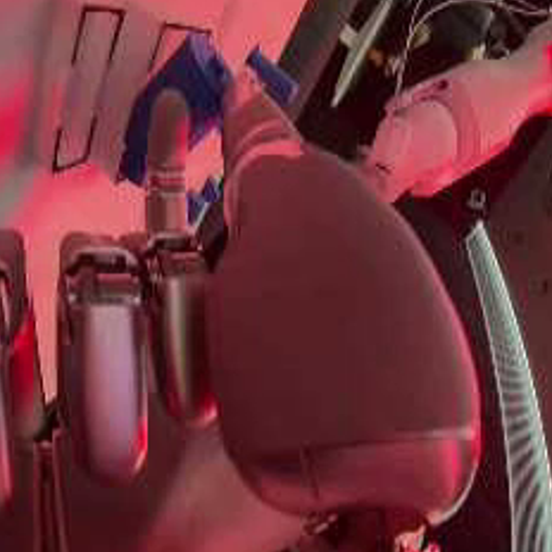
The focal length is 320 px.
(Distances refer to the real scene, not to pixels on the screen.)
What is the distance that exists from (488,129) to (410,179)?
15.6 cm

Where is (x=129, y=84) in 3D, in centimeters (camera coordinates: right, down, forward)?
(-5.9, -6.2, 11.1)

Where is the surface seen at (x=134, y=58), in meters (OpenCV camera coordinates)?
(-0.054, -0.068, 0.104)

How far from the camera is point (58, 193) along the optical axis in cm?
12.9

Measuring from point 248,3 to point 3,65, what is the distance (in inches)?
6.66

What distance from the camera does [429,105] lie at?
0.373 m

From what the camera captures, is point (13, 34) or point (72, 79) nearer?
point (13, 34)

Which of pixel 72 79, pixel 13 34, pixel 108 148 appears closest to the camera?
pixel 13 34

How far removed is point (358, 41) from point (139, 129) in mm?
1607

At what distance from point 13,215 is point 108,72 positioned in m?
0.068

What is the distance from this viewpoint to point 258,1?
0.196 metres

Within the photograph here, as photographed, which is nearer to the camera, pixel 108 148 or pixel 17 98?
pixel 17 98

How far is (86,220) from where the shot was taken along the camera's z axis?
16.7cm

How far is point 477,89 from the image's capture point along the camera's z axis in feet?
1.241

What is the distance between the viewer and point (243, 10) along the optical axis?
0.185 m

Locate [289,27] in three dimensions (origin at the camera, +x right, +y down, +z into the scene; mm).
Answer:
(20, -201, 288)

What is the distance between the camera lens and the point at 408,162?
0.354m

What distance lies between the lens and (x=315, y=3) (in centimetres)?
31.9

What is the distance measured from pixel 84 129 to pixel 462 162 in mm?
452

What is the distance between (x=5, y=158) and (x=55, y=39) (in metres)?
0.042

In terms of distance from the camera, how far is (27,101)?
0.272ft

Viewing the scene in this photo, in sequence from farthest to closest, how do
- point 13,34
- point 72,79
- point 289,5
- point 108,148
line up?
point 289,5
point 108,148
point 72,79
point 13,34
